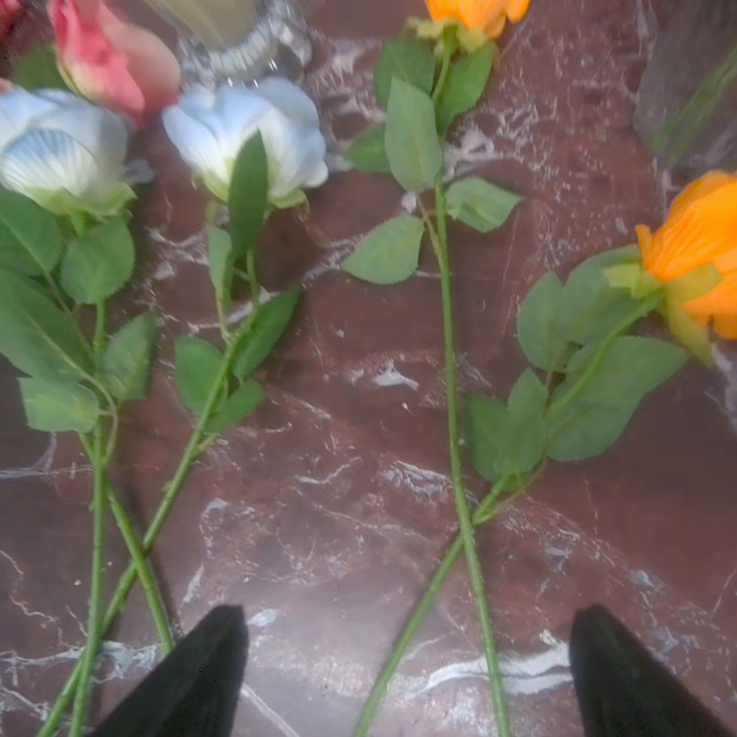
Pushed sideways the long way to the frame's border, which border does the white rose near [49, 142] hit, right or left? -> Right.
If a plan requires the white rose near [49, 142] to be right of the gripper in the camera view, is that requirement met? -> No.
